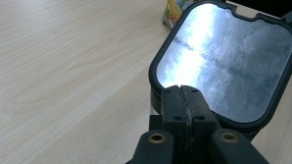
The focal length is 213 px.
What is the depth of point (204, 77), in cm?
12.7
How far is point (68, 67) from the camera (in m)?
0.263
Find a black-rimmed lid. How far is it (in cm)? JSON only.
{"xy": [225, 62], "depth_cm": 13.0}
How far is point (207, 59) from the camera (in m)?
0.133
